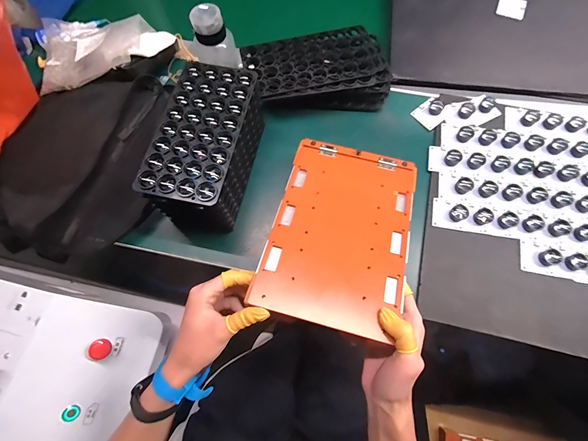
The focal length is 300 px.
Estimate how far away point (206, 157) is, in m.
0.363
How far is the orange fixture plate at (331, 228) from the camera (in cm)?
36.9
